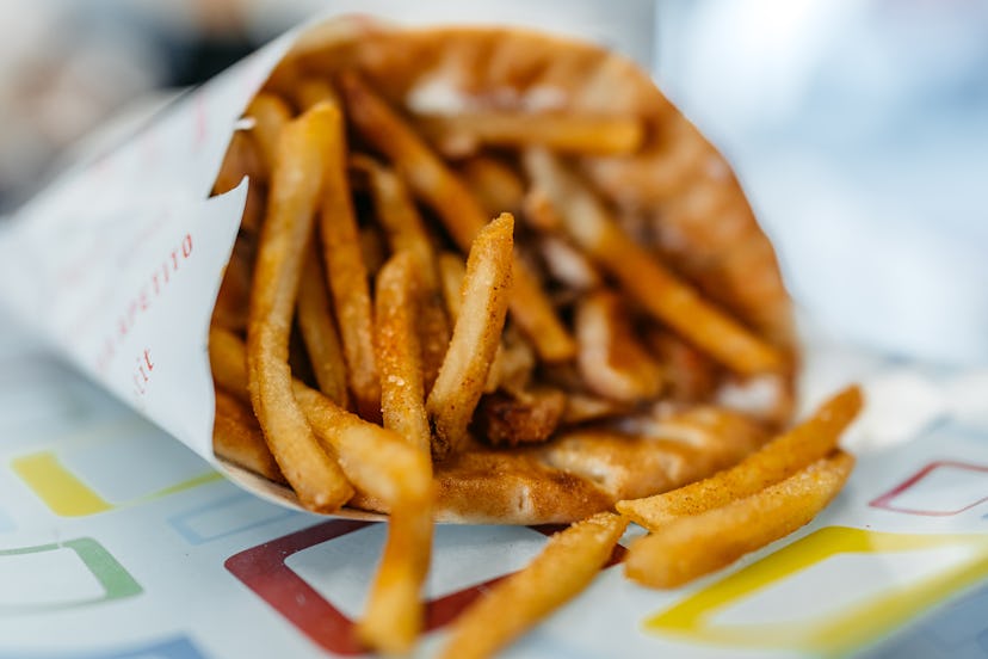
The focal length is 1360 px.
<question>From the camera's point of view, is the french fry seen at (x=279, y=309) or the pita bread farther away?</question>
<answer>pita bread</answer>
